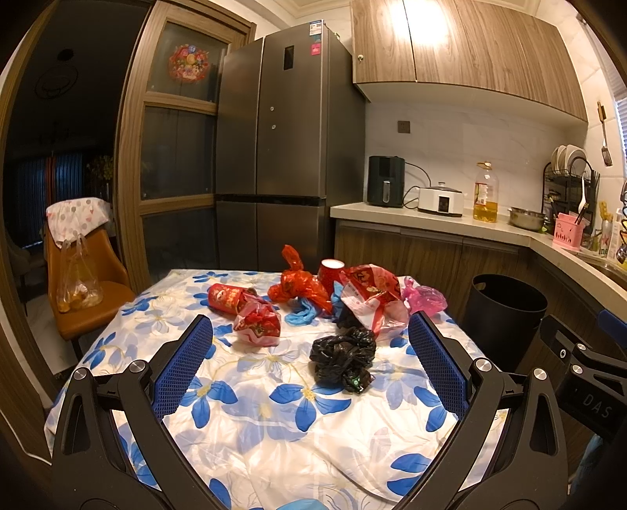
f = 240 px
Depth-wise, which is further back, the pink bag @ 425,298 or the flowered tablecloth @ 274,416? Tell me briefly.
The pink bag is further away.
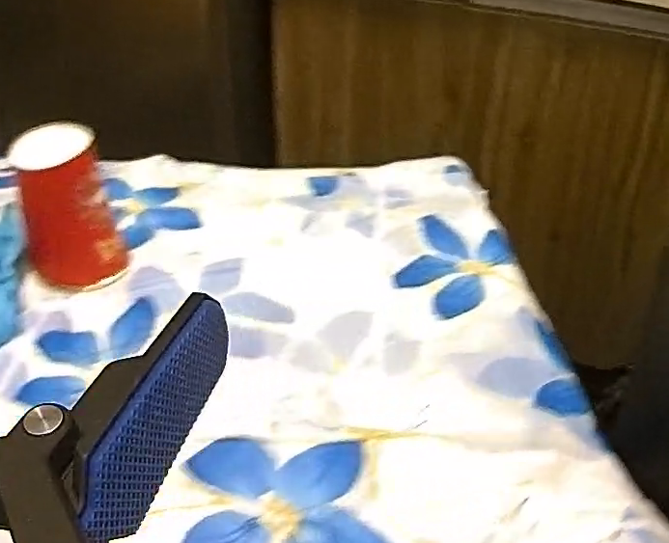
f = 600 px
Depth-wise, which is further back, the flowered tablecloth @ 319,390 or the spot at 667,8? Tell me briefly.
The spot at 667,8 is further away.
